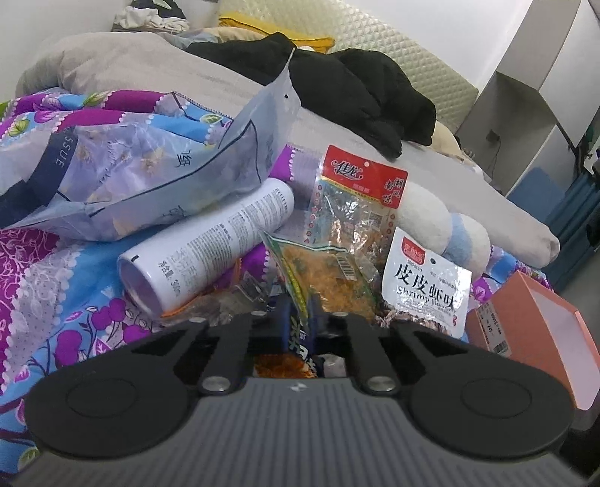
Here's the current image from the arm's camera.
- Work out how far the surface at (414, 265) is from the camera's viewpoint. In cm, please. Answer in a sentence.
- I'd say 29.1 cm.
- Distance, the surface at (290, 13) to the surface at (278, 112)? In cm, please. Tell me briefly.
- About 154.1 cm apart.
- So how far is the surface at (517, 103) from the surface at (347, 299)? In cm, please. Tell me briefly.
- ~242.6 cm
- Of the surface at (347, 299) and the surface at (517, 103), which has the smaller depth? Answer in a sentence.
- That's the surface at (347, 299).
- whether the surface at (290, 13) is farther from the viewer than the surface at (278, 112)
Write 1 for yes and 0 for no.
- 1
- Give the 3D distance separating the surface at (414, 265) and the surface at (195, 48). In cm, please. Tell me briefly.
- About 63.2 cm.
